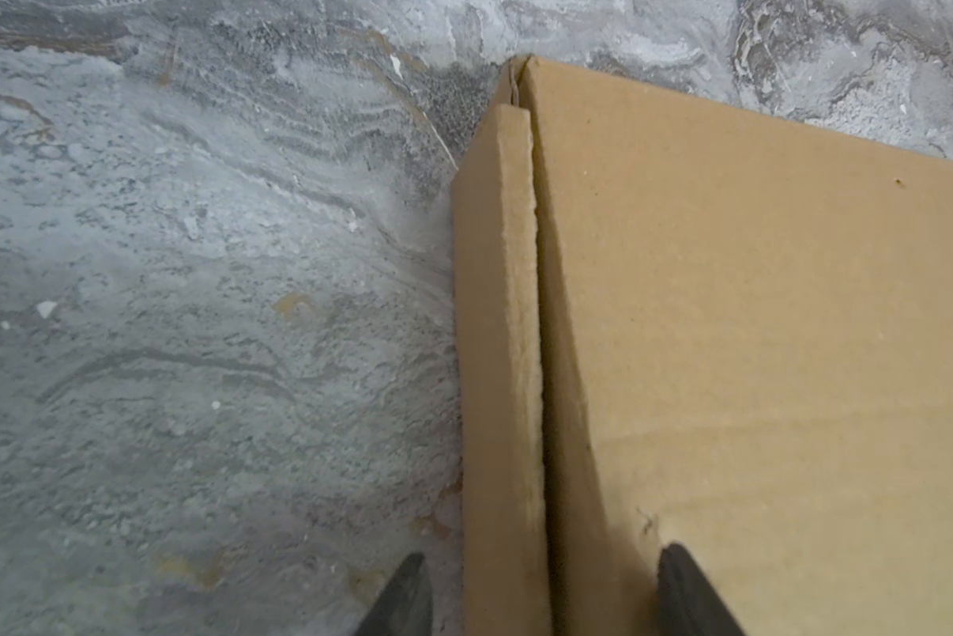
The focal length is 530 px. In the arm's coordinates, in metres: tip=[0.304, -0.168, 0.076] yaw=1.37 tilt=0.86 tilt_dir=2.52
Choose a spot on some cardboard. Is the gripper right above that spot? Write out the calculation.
Cardboard: pixel (840, 389)
Spot straight below the gripper: (501, 564)
Error right in the picture ≈ 0.089 m
Error up in the picture ≈ 0.034 m
Picture right, in the arm's axes = (cos(yaw), sin(yaw)) = (cos(1.37), sin(1.37)) = (0.199, 0.980)
Picture up, in the arm's axes = (-sin(yaw), cos(yaw)) = (-0.980, 0.199)
Move = error right × picture right + error up × picture up = 0.089 × (0.199, 0.980) + 0.034 × (-0.980, 0.199) = (-0.016, 0.094) m
Goal = tip + move = (0.304, -0.168) + (-0.016, 0.094) = (0.288, -0.074) m
Distance to move = √((-0.016)² + 0.094²) = 0.095 m
Lined up (within 0.02 m)? 0.095 ≥ 0.02, so no
